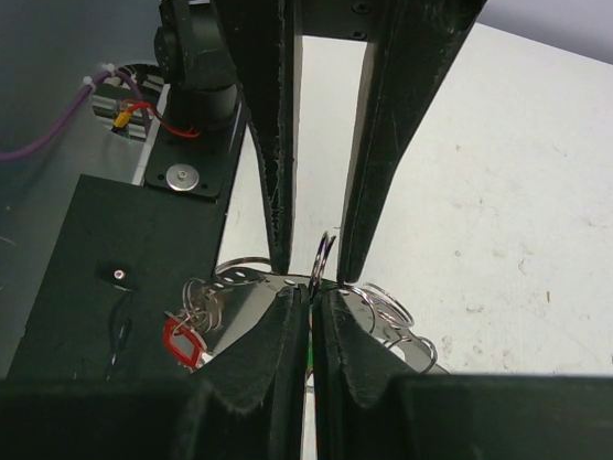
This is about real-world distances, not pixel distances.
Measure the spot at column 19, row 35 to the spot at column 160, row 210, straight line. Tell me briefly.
Roughly 23.8 cm in a straight line.
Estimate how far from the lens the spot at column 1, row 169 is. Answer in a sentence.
The camera is 42.3 cm from the spot at column 1, row 169.
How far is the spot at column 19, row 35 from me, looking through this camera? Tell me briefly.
48.4 cm from the camera.
